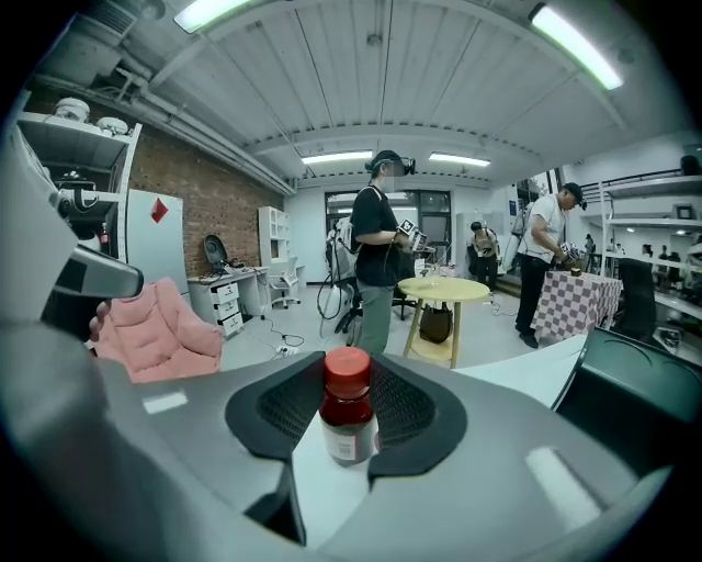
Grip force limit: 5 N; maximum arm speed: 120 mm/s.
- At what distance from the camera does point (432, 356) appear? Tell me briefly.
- Its depth is about 1.0 m.
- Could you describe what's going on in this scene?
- A gripper holds a small bottle with a red cap in the foreground of a bright, busy workshop-like room. Behind it, several people are standing around, a couple of them holding devices near tables. There are also shelves, a brick wall, a desk and a pink armchair.
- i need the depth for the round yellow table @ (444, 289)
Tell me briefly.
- Roughly 0.9 m from the viewpoint.
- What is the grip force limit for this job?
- The grip force limit is 5 N.
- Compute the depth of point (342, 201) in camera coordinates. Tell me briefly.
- It's about 4.5 m away.
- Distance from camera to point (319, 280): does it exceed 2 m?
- Yes.
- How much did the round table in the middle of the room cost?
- I can't tell its price from a photo.
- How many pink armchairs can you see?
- Just one.
